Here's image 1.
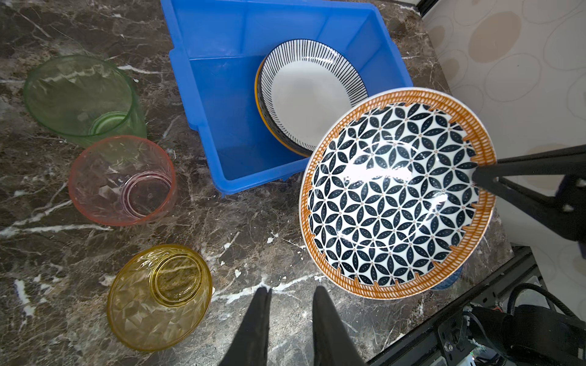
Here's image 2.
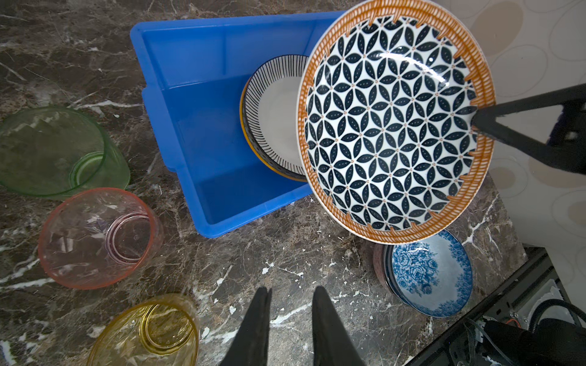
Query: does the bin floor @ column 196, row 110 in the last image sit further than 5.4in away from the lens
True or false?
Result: True
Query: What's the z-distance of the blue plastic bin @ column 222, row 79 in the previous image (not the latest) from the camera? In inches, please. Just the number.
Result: 13.5
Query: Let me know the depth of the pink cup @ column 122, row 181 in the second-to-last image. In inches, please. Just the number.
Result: 10.4
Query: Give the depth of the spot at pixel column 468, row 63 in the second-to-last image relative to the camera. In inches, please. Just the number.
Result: 23.4
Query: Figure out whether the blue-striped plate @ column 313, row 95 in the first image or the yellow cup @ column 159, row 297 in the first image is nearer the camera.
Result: yellow cup
